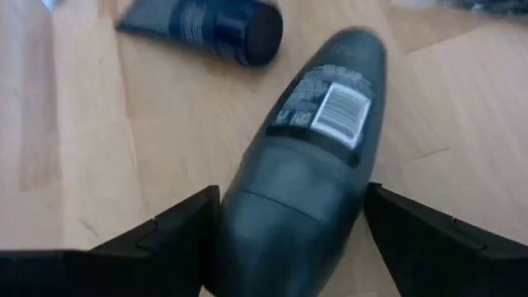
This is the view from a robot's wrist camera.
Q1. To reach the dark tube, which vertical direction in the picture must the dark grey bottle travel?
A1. Up.

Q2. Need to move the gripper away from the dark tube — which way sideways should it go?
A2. Right.

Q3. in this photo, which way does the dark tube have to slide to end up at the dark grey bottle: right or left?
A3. Right.

